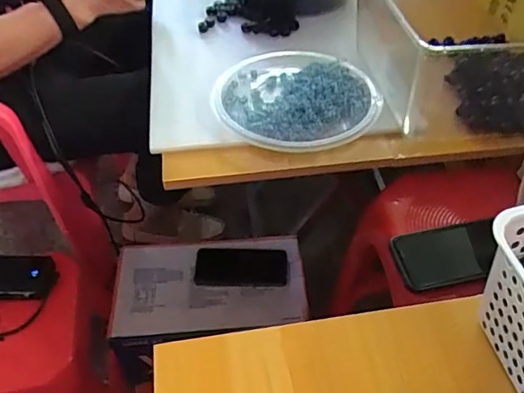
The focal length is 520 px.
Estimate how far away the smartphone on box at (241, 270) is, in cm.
94.9
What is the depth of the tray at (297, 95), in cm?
72.8
